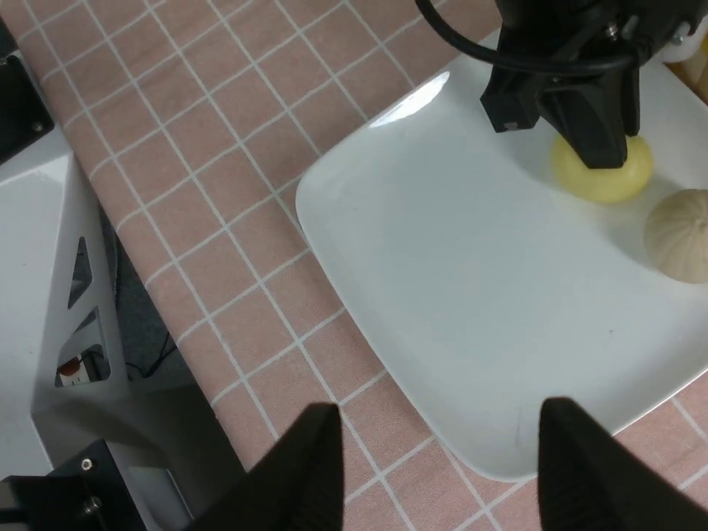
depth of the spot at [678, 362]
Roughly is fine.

Around 14 in.

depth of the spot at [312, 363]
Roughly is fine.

Around 17 in.

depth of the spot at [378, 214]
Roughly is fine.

Around 17 in.

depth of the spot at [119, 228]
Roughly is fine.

Around 19 in.

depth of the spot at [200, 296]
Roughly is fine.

Around 18 in.

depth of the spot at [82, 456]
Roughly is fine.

Around 18 in.

